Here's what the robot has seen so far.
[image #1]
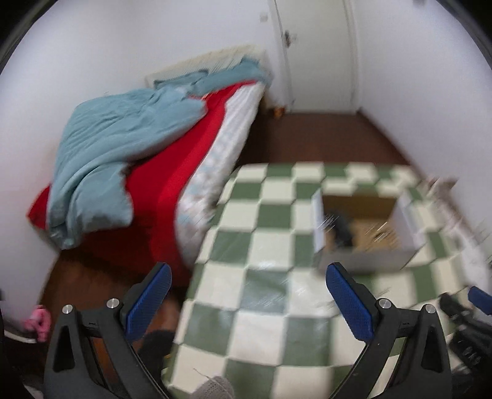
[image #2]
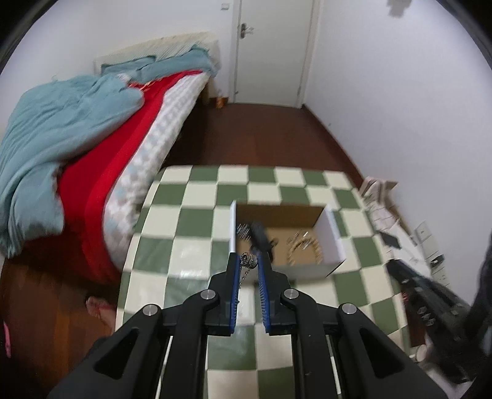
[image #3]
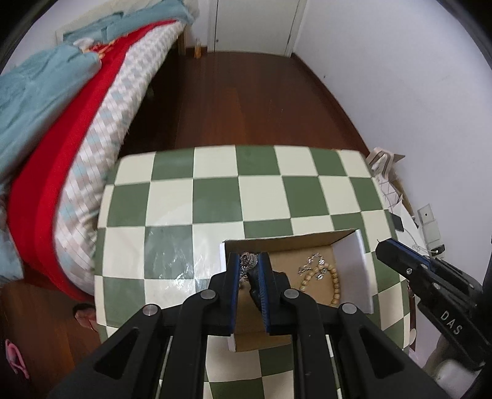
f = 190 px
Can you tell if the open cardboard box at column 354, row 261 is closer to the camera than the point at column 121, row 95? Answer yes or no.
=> Yes.
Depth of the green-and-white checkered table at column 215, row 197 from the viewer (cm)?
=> 28.0 centimeters from the camera.
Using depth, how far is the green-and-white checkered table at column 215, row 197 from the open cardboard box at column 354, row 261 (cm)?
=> Around 21.8 centimeters.
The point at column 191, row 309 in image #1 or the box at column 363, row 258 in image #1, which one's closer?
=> The box at column 363, row 258 in image #1 is nearer.
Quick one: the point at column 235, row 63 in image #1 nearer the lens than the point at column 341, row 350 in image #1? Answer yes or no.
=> No.
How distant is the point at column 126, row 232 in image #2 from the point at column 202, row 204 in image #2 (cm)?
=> I'd say 18.3 centimeters.
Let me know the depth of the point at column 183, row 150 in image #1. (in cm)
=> 56.2 centimeters or so.
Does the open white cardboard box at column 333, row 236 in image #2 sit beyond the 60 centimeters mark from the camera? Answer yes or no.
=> No.
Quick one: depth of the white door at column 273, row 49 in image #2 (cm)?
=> Looks like 147.5 centimeters.
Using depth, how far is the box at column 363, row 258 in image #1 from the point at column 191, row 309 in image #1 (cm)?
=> I'd say 27.1 centimeters.
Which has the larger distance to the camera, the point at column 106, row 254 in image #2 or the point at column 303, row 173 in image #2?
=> the point at column 303, row 173 in image #2
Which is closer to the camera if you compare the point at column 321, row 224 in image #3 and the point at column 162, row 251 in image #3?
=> The point at column 162, row 251 in image #3, I think.
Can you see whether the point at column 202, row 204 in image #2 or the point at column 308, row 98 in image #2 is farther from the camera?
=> The point at column 308, row 98 in image #2 lies farther out.
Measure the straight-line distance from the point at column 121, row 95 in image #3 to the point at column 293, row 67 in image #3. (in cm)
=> It comes to 171.3 centimeters.
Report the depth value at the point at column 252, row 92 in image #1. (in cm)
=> The camera is 119.4 centimeters from the point at column 252, row 92 in image #1.
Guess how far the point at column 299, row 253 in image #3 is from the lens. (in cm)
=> Around 25.9 centimeters.
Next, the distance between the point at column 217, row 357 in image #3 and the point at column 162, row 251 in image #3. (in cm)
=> Somewhere around 16.4 centimeters.
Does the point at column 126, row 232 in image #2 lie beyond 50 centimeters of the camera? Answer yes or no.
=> No.
